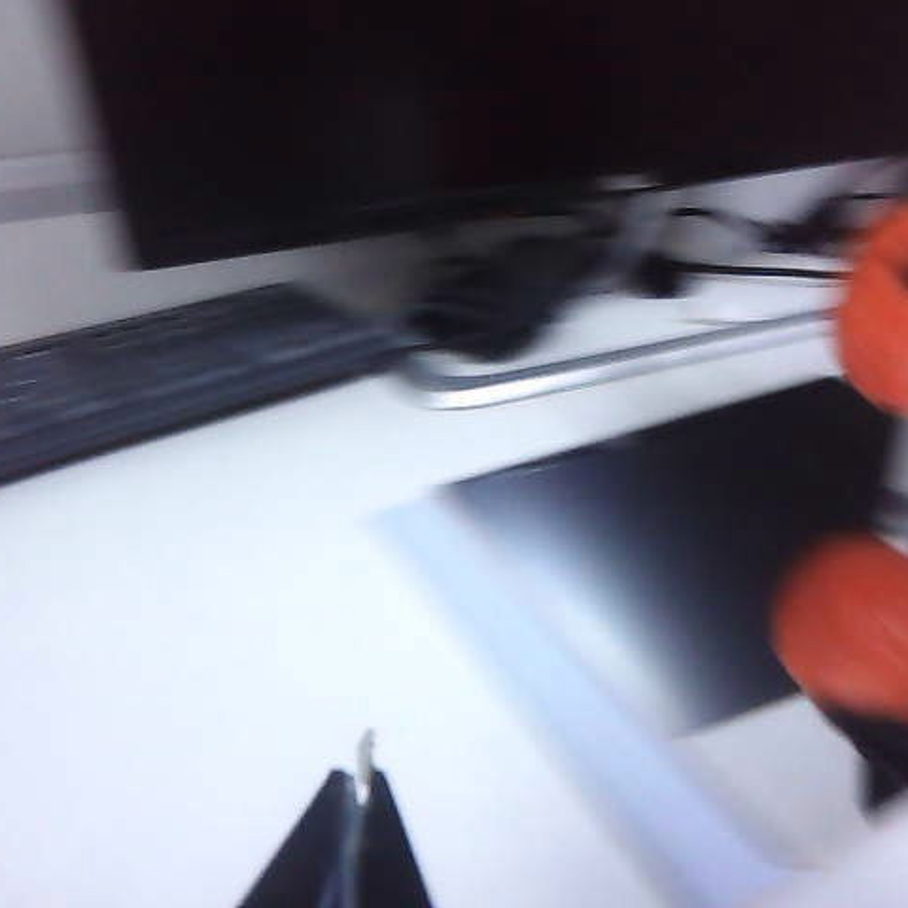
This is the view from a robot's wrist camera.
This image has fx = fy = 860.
In the wrist camera image, the vertical offset of the black monitor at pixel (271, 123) from the gripper's pointing line is 2.2 cm up.
Measured along the approach axis, the fingertips are short of the black monitor by 35.1 cm.
The arm's lateral step to align the jaws with the black monitor is 7.3 cm to the left.
